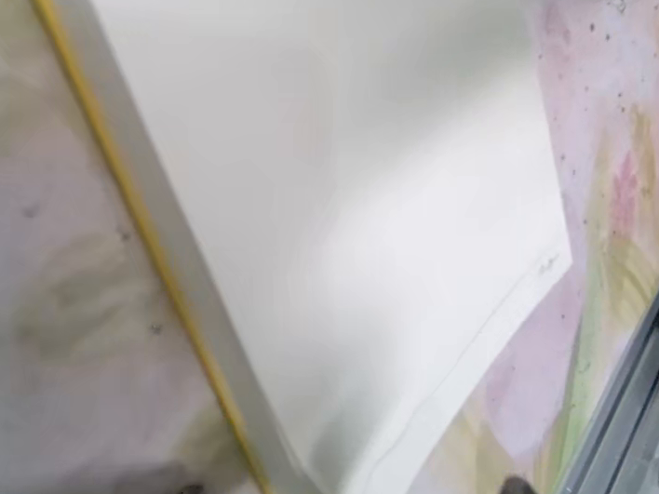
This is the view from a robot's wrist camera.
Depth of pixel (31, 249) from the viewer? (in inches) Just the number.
3.0

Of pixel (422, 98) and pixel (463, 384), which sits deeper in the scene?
pixel (463, 384)

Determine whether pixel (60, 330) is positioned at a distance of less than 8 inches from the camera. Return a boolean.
true

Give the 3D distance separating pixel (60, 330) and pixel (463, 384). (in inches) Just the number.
3.4

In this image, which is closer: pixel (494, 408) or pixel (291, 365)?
pixel (291, 365)

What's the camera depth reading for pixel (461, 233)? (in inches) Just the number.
5.1

